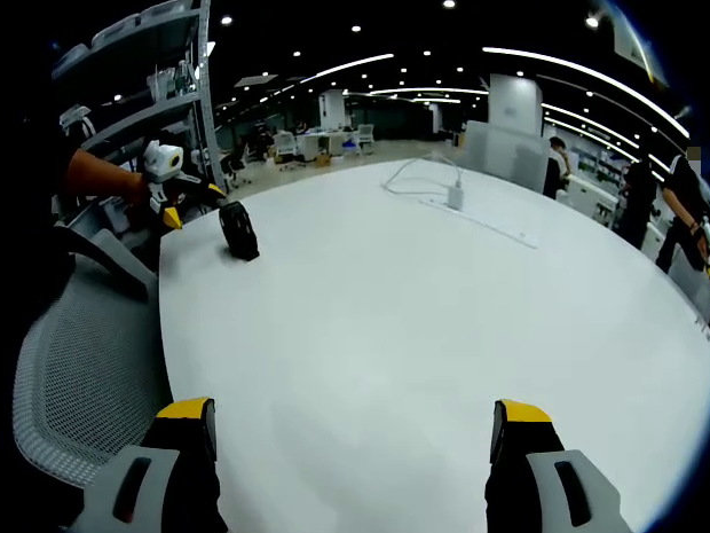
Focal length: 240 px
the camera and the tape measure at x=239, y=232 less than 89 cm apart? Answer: Yes.
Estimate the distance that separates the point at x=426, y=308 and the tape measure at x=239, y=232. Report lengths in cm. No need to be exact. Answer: 30 cm.
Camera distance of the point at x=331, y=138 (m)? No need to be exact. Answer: 4.19 m.
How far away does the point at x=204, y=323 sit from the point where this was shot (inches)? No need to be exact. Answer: 10 in.
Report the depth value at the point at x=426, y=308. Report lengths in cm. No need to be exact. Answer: 27 cm.
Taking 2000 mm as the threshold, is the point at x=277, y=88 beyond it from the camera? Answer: Yes.
